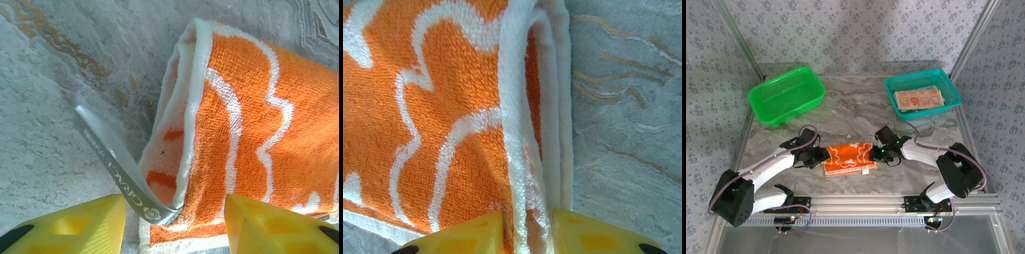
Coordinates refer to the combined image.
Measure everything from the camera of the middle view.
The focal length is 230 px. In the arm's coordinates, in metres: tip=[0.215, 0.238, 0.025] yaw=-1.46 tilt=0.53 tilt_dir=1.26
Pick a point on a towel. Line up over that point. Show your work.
Towel: pixel (444, 100)
Spot straight below the gripper: (528, 220)
Gap right in the image ≈ -0.030 m
Gap up in the image ≈ 0.050 m
Image right, in the arm's axes = (cos(yaw), sin(yaw)) = (cos(-1.46), sin(-1.46)) = (0.111, -0.994)
Image up, in the arm's axes = (-sin(yaw), cos(yaw)) = (0.994, 0.111)
Move = gap right * image right + gap up * image up = -0.030 * (0.111, -0.994) + 0.050 * (0.994, 0.111) = (0.046, 0.035) m
Goal = tip + move = (0.215, 0.238) + (0.046, 0.035) = (0.261, 0.273) m
Distance to move = sqrt(0.046^2 + 0.035^2) = 0.058 m
Lined up before the move (within 0.02 m)? 0.058 >= 0.02, so no
